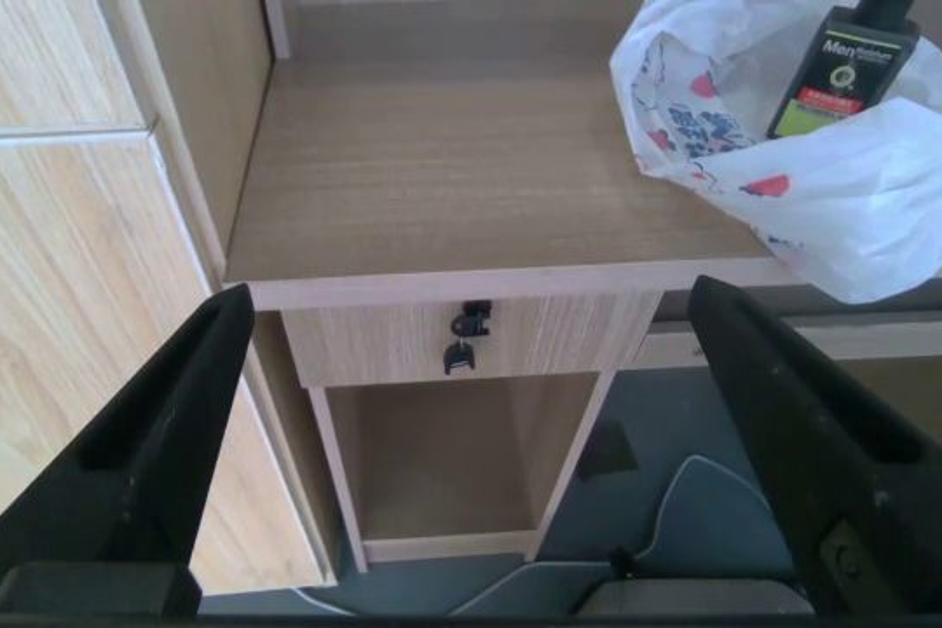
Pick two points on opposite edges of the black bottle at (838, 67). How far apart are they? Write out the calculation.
Actual size ≈ 6.3 cm
Edges: (808, 52), (885, 91)
Size in the image = √((885 - 808)² + (91 - 52)²) = 86 px
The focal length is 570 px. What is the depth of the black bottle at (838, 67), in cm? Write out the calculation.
Depth = focal length × actual size / size in the image = 570 × 6.3 / 86 = 41.8 cm
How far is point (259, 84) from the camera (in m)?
0.522
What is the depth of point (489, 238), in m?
0.416
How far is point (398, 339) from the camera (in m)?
0.458
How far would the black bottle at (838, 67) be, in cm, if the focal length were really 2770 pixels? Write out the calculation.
Depth = focal length × actual size / size in the image = 2770 × 6.3 / 86 = 202.9 cm
